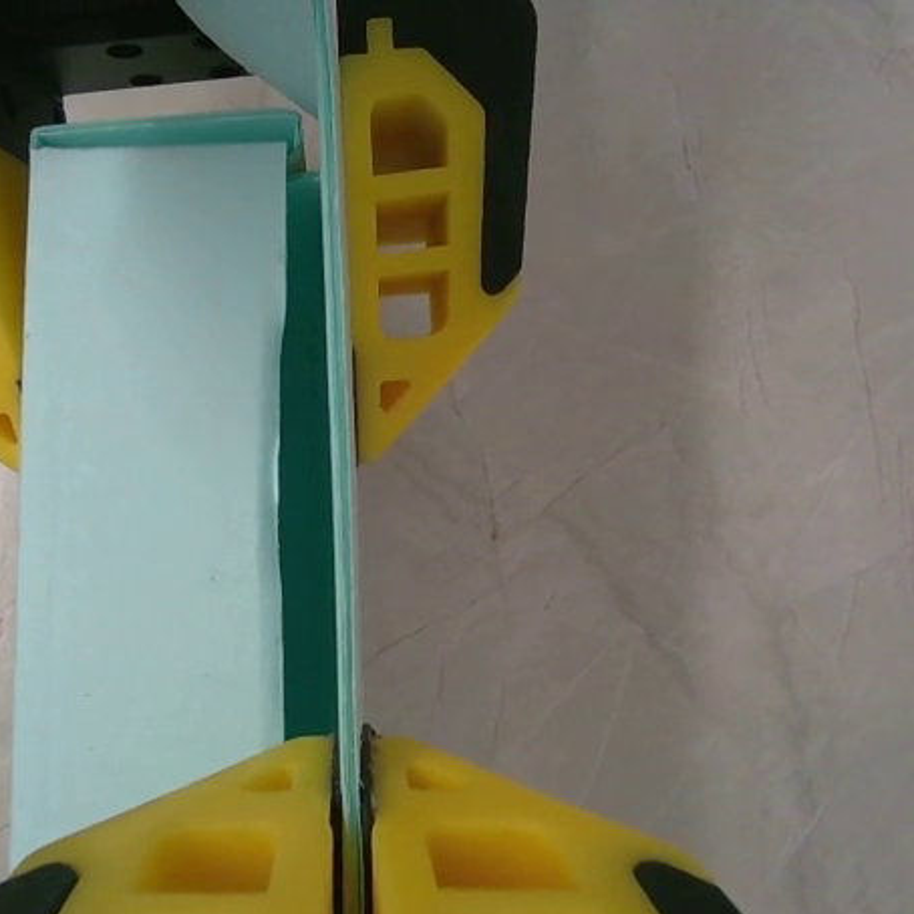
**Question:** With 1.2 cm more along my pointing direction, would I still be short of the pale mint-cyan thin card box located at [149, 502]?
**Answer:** Yes

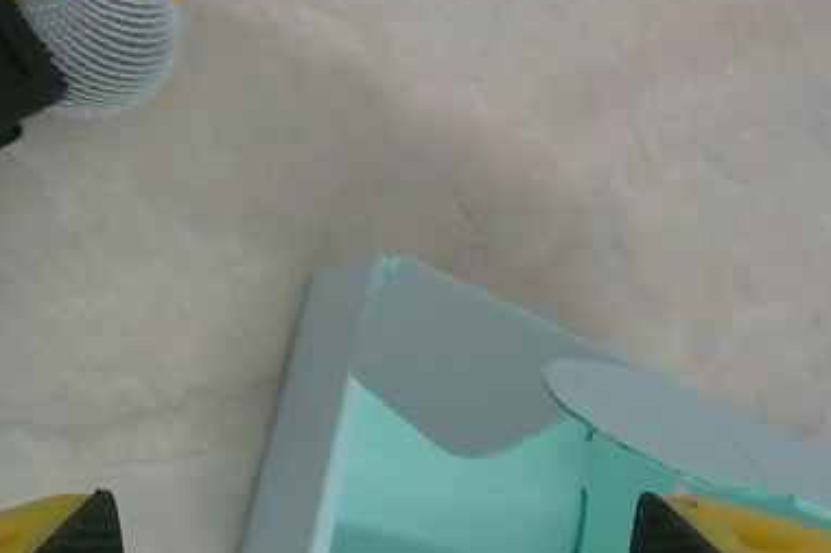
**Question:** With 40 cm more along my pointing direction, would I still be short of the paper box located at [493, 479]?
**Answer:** No

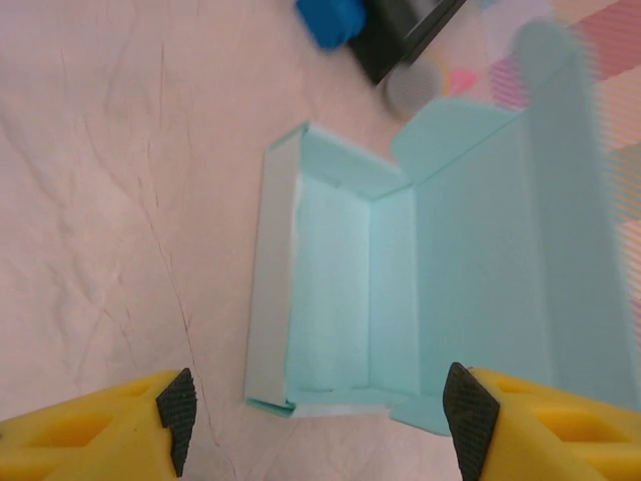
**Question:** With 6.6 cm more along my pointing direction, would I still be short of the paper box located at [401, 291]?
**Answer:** Yes

